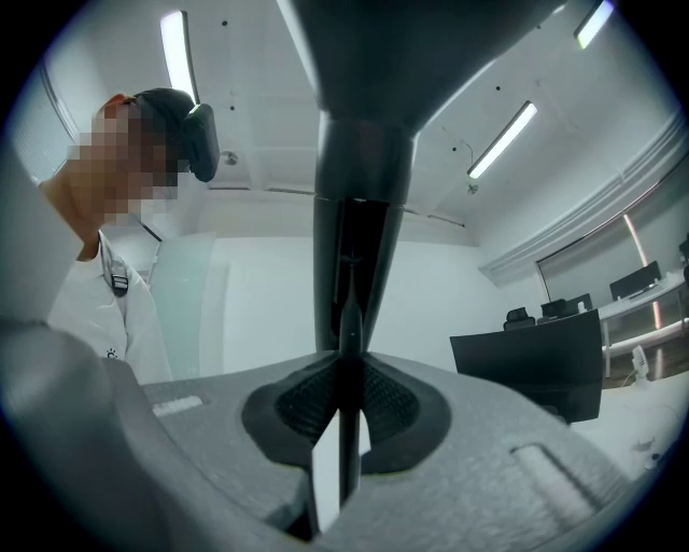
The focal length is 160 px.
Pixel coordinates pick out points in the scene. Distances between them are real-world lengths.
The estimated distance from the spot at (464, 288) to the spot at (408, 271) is 1.058 metres.
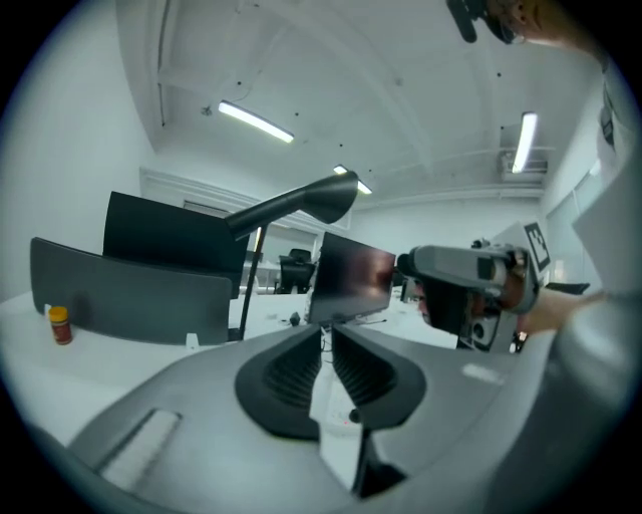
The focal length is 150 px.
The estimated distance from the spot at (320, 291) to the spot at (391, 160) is 3.588 metres.
